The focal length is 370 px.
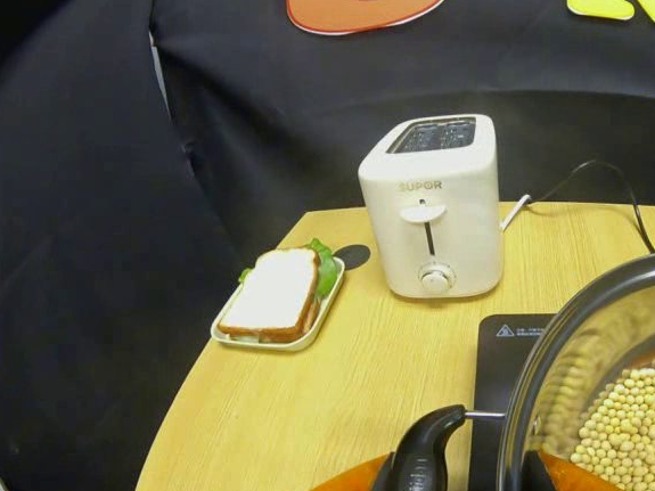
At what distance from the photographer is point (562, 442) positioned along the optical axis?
0.433ft

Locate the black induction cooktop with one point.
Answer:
[517, 335]

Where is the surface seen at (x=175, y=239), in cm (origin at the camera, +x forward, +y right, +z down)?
(68.7, -30.9, -2.5)

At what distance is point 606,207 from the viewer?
42.9cm

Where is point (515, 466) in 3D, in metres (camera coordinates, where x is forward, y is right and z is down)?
(0.092, 0.059, 0.088)

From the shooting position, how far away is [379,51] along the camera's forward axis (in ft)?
1.68

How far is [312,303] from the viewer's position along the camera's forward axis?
376 mm

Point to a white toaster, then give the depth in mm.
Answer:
(432, 207), 291 mm

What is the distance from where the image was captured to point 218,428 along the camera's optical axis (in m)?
0.30

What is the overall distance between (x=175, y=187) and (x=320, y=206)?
0.30m

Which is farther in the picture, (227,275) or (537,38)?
(227,275)

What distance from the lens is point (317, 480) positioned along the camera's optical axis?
0.734ft

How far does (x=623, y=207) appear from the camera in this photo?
0.42 metres

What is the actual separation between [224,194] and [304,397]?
55.5 centimetres

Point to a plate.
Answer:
(305, 338)

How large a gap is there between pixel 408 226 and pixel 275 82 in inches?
17.66

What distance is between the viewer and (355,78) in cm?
54.6

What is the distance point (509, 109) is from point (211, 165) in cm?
56.0

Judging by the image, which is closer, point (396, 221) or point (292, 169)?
point (396, 221)

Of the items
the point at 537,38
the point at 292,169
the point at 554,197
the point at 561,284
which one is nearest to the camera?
the point at 561,284
